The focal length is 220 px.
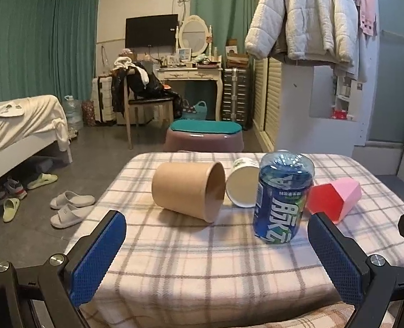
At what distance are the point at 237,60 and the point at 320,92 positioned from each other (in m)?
1.212

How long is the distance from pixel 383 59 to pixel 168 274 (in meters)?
1.808

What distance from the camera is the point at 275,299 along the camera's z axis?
200mm

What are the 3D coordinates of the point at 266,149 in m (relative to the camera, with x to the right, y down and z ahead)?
(0.526, -0.117, 1.751)

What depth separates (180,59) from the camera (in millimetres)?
2517

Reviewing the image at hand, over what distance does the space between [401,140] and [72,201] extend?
2450 mm

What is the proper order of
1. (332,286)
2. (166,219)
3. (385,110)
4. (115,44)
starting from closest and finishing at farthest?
1. (332,286)
2. (166,219)
3. (385,110)
4. (115,44)

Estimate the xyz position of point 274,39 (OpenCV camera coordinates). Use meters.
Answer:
(0.365, -0.635, 0.962)

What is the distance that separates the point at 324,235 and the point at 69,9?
4.077 meters

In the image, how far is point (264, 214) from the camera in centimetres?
26.5

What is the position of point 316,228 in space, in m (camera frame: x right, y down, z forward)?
(0.056, 0.033, 0.096)

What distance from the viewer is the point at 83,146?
205.1 cm

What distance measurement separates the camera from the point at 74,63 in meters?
2.828

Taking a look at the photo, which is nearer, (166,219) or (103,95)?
(166,219)

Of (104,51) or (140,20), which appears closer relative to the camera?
(140,20)

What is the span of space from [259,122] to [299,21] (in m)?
1.354

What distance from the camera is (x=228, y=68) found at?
228.6 cm

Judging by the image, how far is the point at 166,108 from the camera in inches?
104.07

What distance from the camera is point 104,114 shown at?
2667 mm

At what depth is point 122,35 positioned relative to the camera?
256.6cm

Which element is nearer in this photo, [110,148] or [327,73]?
[327,73]

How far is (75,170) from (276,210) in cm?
172.2

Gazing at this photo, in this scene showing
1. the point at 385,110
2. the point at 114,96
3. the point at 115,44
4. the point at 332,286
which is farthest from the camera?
the point at 115,44
